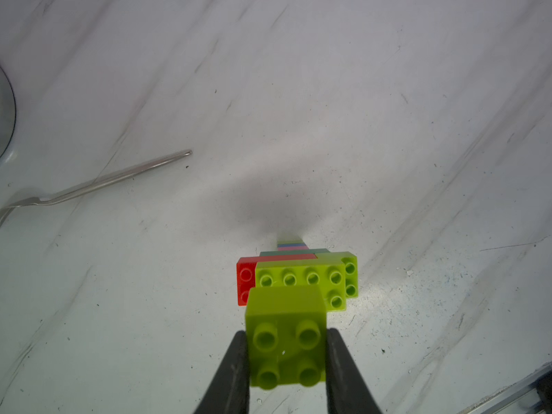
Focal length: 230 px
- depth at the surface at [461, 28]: 0.281 m
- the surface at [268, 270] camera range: 0.163 m
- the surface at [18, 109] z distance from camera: 0.262 m
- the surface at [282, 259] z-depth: 0.185 m
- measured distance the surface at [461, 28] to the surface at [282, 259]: 0.350 m
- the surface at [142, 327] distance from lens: 0.271 m
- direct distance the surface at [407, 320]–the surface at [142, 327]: 0.318 m
